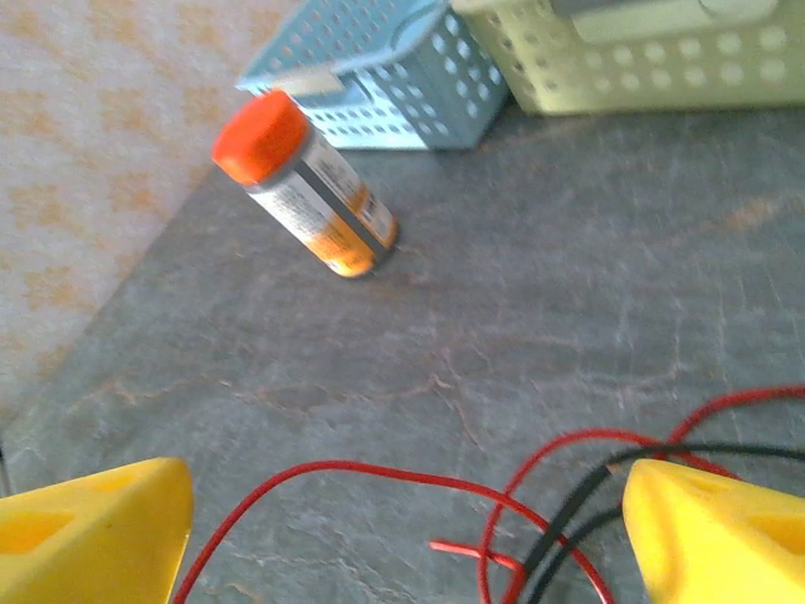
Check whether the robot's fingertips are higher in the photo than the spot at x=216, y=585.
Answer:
Yes.
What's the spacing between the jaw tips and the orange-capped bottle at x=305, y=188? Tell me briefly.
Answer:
My estimate: 19.8 centimetres.
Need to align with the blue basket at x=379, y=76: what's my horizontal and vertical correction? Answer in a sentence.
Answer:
I'd say 1.7 centimetres left and 6.4 centimetres up.
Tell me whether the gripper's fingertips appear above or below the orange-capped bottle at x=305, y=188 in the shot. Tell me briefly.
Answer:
The gripper's fingertips appear below the orange-capped bottle at x=305, y=188 in the shot.
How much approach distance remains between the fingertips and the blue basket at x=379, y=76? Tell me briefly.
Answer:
24.4 centimetres more.
